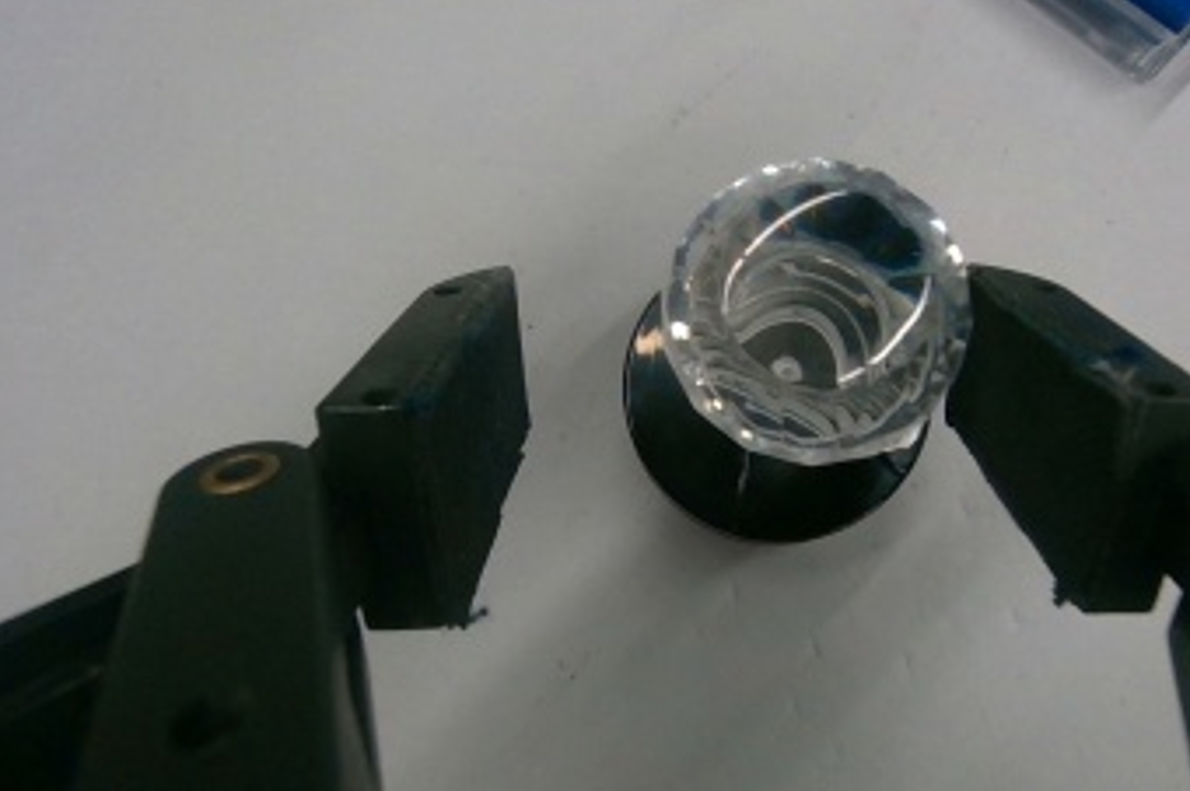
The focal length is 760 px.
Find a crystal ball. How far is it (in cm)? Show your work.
Location: (817, 292)
Edges: (770, 452), (864, 170)
Apparent size = √((864 - 770)² + (452 - 170)²) = 297 px
Real size ≈ 4.0 cm
Distance from the camera = focal length × real size / apparent size = 760 × 4.0 / 297 = 10.2 cm
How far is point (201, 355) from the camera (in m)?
0.158
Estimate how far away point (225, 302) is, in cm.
16.1
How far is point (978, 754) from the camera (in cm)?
13.7
